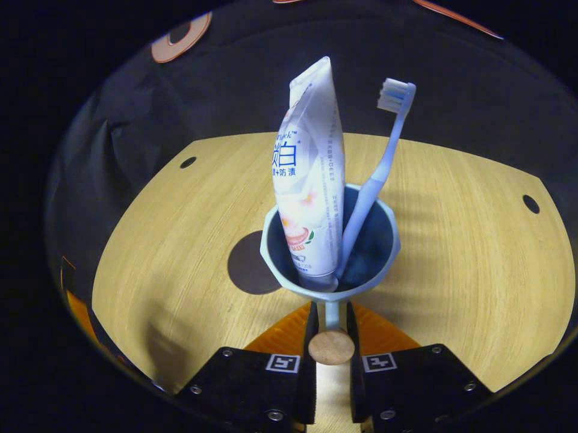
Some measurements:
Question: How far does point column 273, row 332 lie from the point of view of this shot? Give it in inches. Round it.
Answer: 4

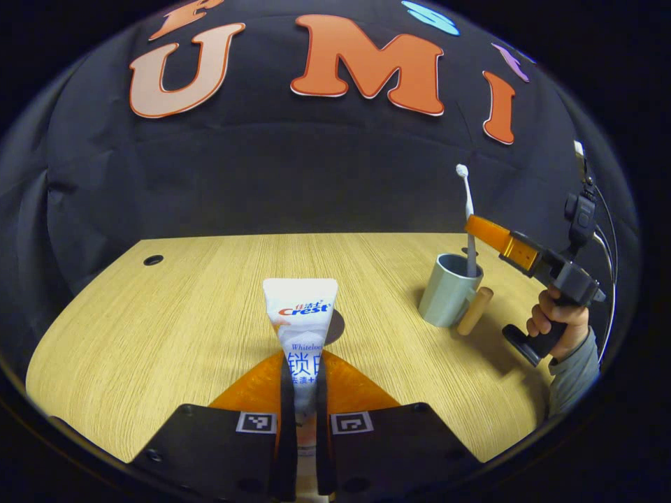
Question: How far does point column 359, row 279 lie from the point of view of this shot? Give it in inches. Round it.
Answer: 17

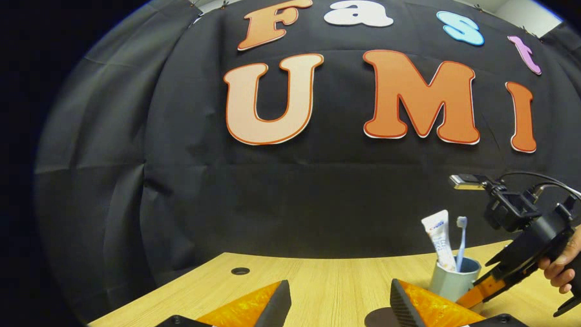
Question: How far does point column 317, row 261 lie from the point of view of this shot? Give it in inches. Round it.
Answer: 22

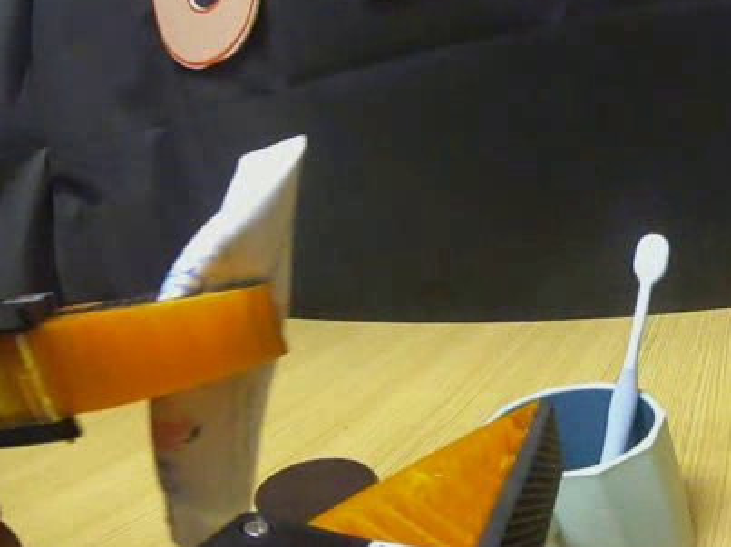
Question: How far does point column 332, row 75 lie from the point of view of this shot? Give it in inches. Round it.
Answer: 23

